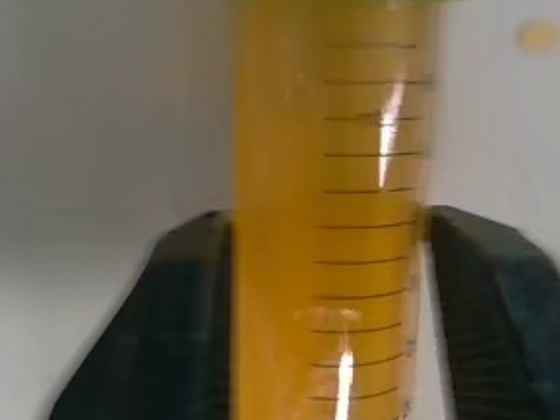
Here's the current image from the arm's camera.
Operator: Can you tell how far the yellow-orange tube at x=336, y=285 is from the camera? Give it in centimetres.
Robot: roughly 9.8 centimetres
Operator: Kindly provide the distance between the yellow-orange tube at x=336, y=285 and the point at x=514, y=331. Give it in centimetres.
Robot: roughly 3.1 centimetres
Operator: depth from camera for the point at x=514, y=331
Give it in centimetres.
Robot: roughly 6.9 centimetres
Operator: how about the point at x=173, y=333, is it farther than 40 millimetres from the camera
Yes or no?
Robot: yes
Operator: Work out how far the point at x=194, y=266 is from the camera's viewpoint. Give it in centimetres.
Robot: roughly 7.8 centimetres
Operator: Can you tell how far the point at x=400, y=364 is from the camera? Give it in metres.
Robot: roughly 0.106 metres
